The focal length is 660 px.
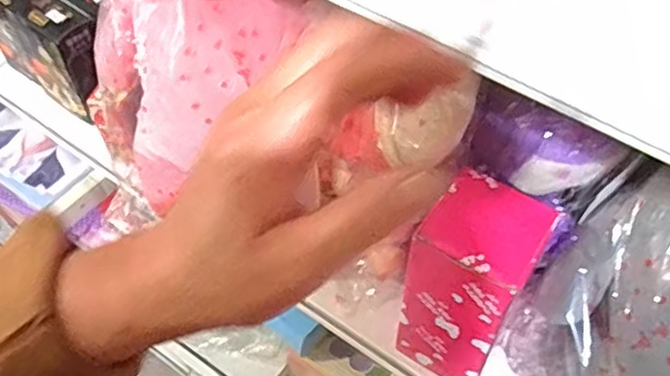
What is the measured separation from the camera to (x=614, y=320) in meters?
0.48

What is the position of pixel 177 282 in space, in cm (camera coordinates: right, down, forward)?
(-5.8, 3.5, 24.8)

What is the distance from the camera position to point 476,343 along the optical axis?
53.4 cm

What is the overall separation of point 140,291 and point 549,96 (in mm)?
192

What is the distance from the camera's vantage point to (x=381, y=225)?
0.23m

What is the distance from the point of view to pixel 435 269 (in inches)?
19.35

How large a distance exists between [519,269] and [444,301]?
0.260ft

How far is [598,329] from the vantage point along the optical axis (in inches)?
19.39

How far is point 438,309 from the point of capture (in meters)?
0.53

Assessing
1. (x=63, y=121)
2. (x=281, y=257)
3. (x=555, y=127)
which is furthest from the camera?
(x=63, y=121)

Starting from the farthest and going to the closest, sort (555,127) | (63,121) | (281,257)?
(63,121) > (555,127) > (281,257)

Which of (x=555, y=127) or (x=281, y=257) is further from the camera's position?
(x=555, y=127)

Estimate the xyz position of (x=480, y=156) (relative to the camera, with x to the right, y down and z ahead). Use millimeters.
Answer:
(122, -27, 543)

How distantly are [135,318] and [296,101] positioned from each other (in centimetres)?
10.8

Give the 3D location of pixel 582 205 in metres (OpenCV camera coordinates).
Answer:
(0.204, 0.014, 0.535)

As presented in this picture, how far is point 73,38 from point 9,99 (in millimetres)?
256

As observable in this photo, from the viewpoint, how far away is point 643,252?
464 millimetres

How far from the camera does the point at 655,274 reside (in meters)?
0.45

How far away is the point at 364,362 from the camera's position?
34.40 inches

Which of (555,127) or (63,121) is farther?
(63,121)

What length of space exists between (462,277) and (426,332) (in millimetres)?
111

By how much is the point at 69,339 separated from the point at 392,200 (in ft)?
0.46

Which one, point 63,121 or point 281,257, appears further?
point 63,121
